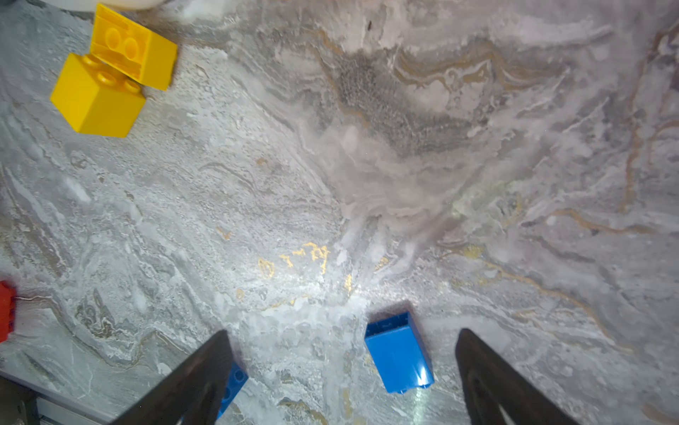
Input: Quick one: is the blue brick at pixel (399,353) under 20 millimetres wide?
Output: No
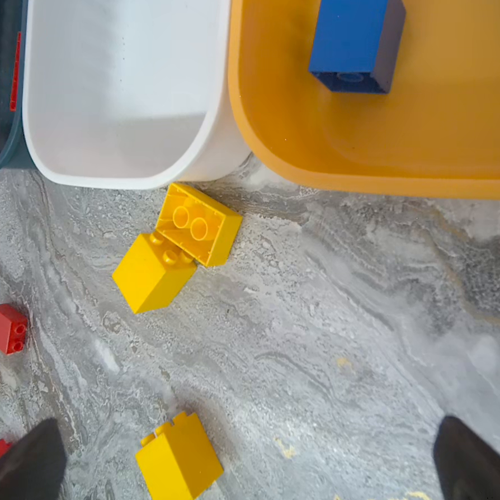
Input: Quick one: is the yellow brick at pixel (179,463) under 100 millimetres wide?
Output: Yes
